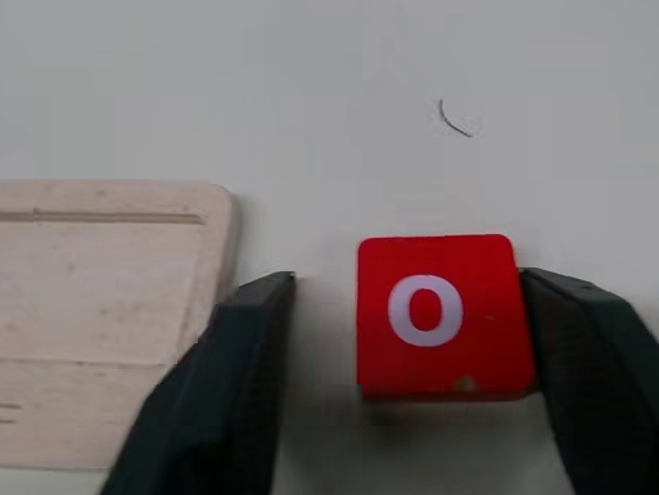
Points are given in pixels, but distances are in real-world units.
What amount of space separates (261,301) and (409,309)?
30 mm

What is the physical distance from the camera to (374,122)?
0.132 m

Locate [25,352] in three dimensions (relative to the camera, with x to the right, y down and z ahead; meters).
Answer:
(-0.066, 0.023, 0.112)

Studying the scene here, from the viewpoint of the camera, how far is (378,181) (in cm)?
12.4

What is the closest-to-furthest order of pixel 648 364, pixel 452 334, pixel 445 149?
pixel 648 364 → pixel 452 334 → pixel 445 149

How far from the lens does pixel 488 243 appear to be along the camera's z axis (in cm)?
10.0

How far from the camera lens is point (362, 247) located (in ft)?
0.336

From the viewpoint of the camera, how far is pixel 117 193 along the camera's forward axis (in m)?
0.123

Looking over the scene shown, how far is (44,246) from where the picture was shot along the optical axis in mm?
123

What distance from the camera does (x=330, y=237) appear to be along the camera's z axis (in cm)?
11.8

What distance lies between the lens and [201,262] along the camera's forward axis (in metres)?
0.112

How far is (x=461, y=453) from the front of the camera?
97mm

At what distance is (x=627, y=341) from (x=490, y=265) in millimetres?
33

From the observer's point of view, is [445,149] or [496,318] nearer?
[496,318]

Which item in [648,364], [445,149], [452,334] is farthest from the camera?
[445,149]

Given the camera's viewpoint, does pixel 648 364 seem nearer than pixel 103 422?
Yes

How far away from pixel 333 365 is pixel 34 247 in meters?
0.077

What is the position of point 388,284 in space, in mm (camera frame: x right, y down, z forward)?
(11, 7, 98)

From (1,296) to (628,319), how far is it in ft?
0.417

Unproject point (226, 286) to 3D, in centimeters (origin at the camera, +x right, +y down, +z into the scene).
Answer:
(-2.3, 0.8, 11.3)

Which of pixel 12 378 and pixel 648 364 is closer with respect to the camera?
pixel 648 364

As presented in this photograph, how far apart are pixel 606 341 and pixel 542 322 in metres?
0.021

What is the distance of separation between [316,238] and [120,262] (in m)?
0.046
